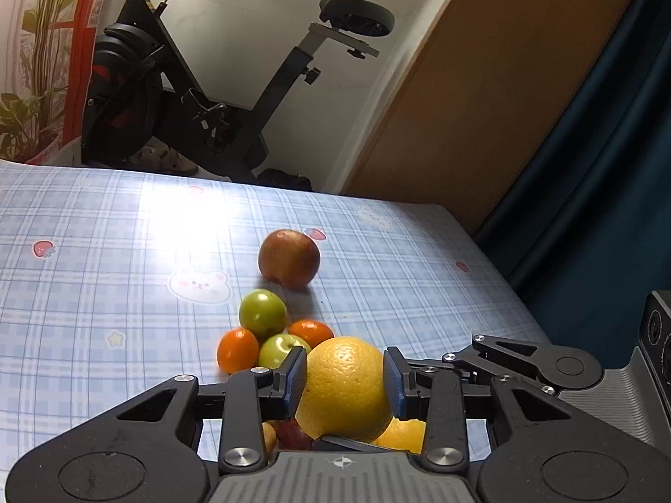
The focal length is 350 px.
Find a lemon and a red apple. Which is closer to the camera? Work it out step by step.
Lemon: pixel (344, 401), depth ≈ 13.8 cm
Red apple: pixel (290, 255), depth ≈ 35.0 cm
Compare the depths: 13.8 < 35.0
Closer to the camera: lemon
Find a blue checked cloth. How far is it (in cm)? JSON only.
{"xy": [115, 280], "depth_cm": 28.8}
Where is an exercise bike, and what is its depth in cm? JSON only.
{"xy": [128, 107], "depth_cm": 85.7}
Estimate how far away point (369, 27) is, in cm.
73.1
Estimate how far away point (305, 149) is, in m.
1.252
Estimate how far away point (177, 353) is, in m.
0.273
